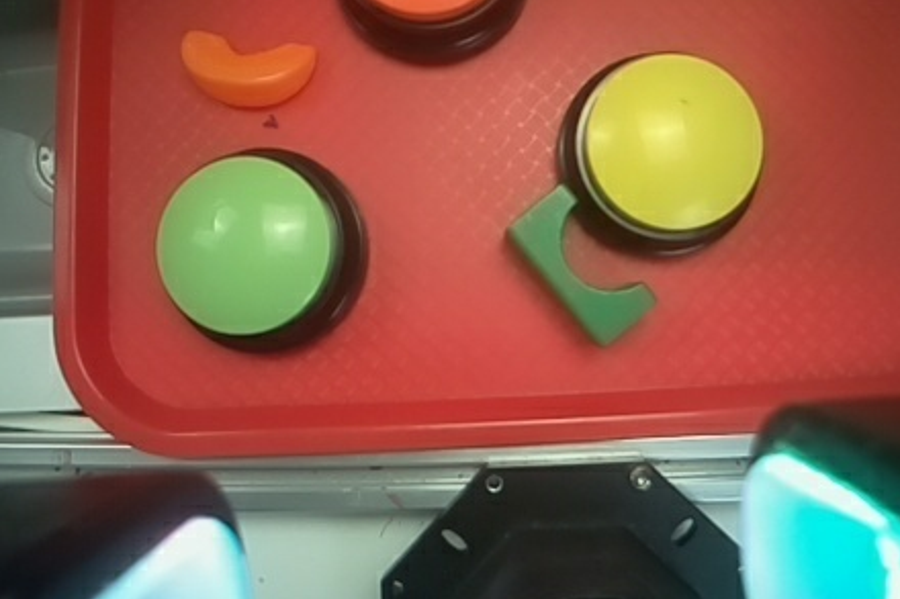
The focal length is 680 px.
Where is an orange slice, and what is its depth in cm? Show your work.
Location: (248, 66)
Opposite edges: (182, 64), (308, 80)
Size in the image = sqrt((308 - 182)**2 + (80 - 64)**2) = 127 px
Physical size ~ 5.5 cm
Distance from the camera = focal length * physical size / size in the image = 680 * 5.5 / 127 = 29.4 cm
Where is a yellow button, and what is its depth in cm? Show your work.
Location: (669, 144)
Opposite edges: (577, 143), (761, 143)
Size in the image = 761 - 577 = 184 px
Physical size ~ 7.4 cm
Distance from the camera = focal length * physical size / size in the image = 680 * 7.4 / 184 = 27.3 cm
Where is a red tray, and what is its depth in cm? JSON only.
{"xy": [866, 135], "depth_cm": 30.6}
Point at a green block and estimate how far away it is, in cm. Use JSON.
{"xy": [583, 279], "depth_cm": 29.5}
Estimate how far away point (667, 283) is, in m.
0.298
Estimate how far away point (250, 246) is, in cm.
26.3
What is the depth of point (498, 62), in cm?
30.4
